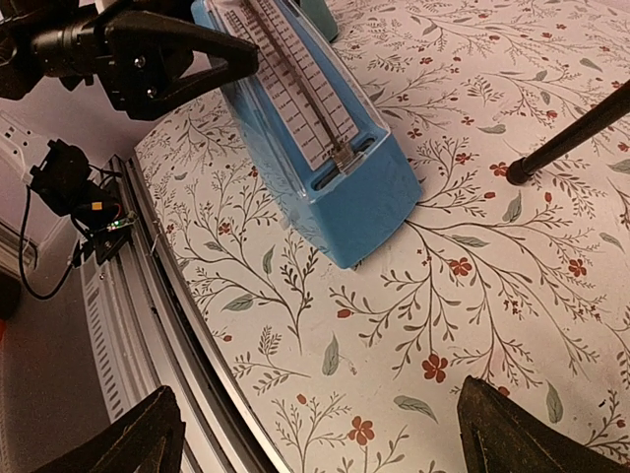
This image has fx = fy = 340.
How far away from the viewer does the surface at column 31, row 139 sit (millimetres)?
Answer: 326 millimetres
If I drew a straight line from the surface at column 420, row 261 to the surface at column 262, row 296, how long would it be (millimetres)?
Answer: 133 millimetres
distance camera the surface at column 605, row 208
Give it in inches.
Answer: 7.5 inches
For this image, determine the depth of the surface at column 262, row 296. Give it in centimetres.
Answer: 27.9 centimetres
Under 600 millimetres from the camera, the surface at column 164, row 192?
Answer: yes
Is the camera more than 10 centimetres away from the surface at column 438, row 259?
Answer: yes
